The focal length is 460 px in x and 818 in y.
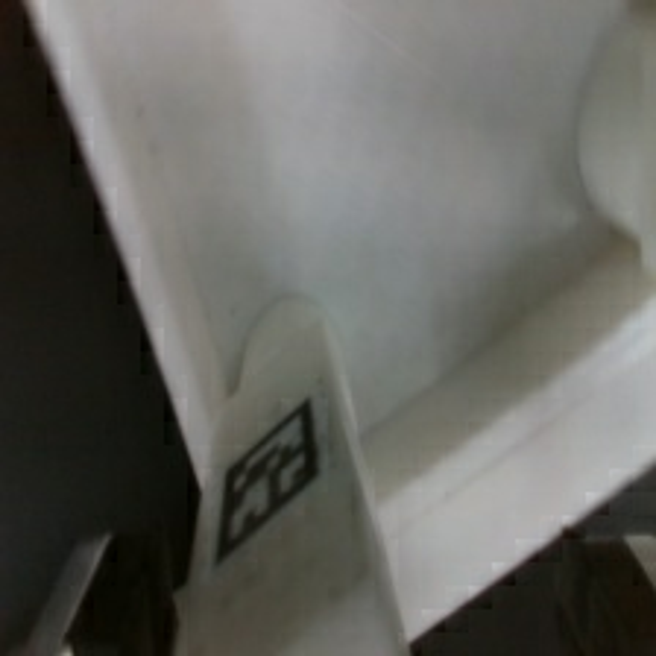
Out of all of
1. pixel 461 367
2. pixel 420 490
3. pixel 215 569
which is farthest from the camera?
pixel 461 367

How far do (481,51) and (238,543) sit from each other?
0.103m

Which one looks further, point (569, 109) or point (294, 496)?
point (569, 109)

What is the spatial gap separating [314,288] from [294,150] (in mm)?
24

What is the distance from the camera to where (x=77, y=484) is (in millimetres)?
144

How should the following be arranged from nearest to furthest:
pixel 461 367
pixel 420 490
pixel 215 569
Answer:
1. pixel 215 569
2. pixel 420 490
3. pixel 461 367

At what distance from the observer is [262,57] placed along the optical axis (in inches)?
5.02

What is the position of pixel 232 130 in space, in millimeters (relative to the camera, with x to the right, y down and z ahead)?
(-28, -30, 130)

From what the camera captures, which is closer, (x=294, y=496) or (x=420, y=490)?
(x=294, y=496)

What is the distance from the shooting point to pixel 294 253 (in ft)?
0.452

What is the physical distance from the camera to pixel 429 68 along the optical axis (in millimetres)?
133

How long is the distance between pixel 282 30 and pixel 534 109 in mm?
75

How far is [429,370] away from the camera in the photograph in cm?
14.9

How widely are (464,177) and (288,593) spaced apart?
96mm

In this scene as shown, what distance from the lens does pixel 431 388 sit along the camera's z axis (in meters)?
0.148

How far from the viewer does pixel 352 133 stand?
134mm

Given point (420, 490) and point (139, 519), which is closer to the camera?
point (420, 490)

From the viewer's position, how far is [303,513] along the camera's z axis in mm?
80

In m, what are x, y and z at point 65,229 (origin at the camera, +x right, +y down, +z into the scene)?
(-0.075, -0.015, 0.131)

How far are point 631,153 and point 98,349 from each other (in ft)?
0.493

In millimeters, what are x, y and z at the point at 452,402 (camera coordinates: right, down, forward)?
(36, 13, 138)

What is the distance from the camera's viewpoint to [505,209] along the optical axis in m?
0.143

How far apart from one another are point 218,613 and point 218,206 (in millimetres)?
74
